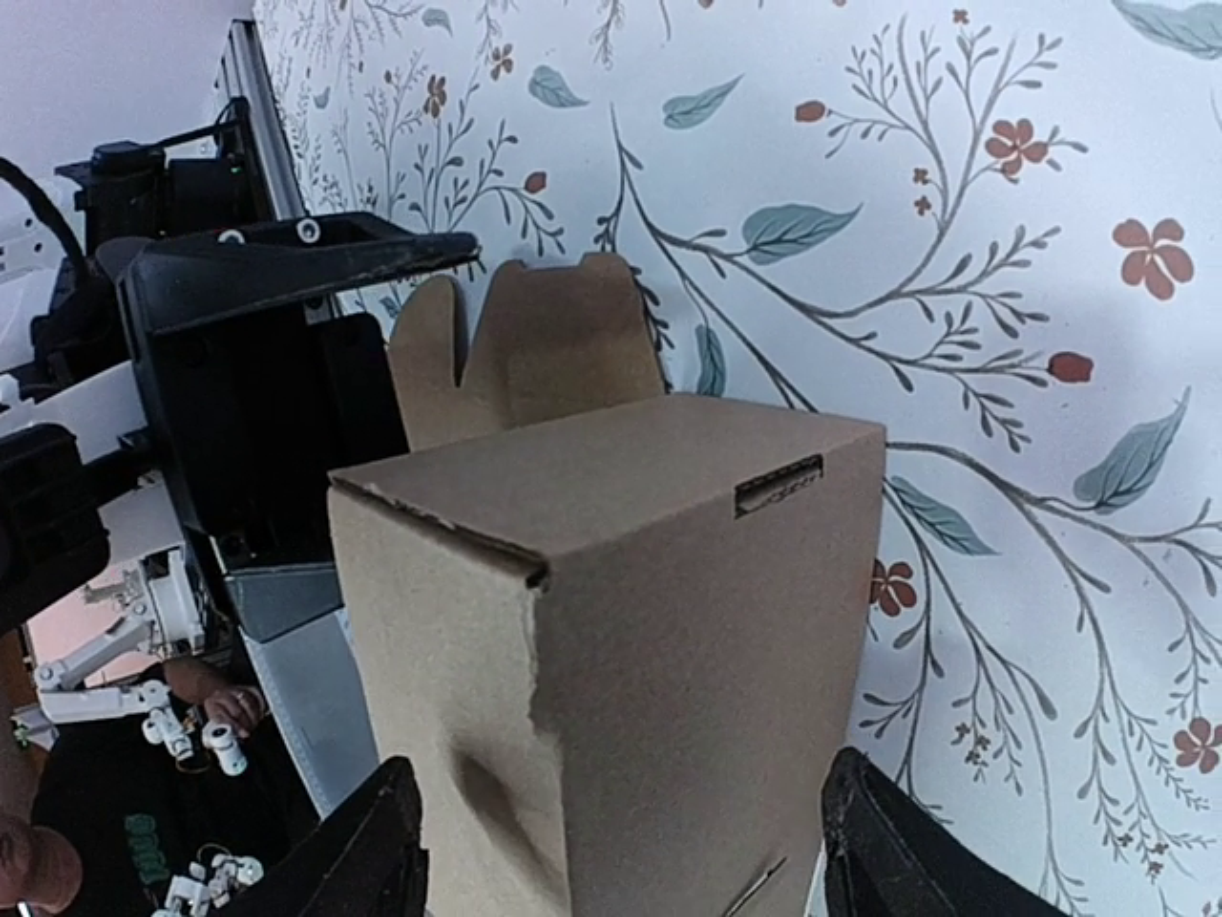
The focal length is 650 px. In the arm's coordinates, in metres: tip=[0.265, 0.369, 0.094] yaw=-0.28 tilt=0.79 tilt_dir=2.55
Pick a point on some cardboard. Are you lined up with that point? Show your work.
Cardboard: pixel (608, 602)
Spot straight below the gripper: (621, 790)
Offset right in the picture ≈ 0.006 m
Offset up in the picture ≈ 0.037 m
Picture right, in the arm's axes = (cos(yaw), sin(yaw)) = (cos(-0.28), sin(-0.28)) = (0.961, -0.276)
Picture up, in the arm's axes = (-sin(yaw), cos(yaw)) = (0.276, 0.961)
Move = offset right × picture right + offset up × picture up = 0.006 × (0.961, -0.276) + 0.037 × (0.276, 0.961) = (0.016, 0.034) m
Target = tip + move = (0.265, 0.369) + (0.016, 0.034) = (0.281, 0.403) m
Distance to move = √(0.016² + 0.034²) = 0.038 m
Lined up (within 0.02 m)? 0.038 ≥ 0.02, so no
